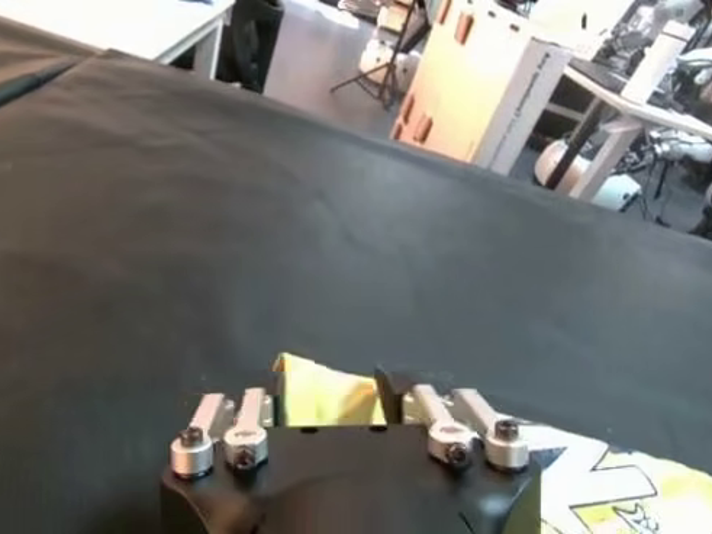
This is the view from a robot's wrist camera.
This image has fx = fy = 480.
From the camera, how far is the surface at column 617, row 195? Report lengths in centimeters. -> 275.4
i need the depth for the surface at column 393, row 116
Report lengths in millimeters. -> 3237
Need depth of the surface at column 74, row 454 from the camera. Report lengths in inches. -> 6.9
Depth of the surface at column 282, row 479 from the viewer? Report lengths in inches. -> 5.7
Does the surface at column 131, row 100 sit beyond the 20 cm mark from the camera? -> Yes.
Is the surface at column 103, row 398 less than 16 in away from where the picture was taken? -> Yes.
